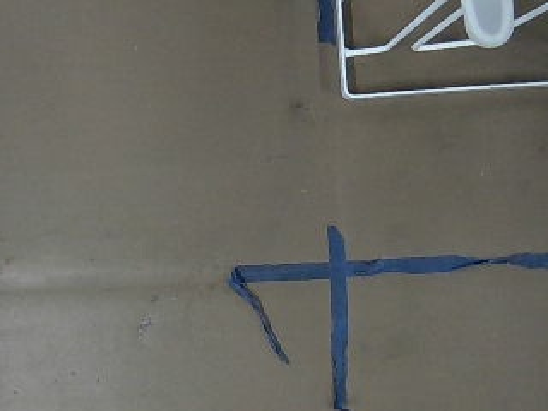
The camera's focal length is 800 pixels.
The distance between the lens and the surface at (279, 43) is 47 centimetres.
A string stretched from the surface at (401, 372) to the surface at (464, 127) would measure 15 centimetres.
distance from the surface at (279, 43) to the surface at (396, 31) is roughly 7 centimetres
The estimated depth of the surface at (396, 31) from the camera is 47 centimetres.
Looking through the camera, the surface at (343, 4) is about 47 centimetres away.
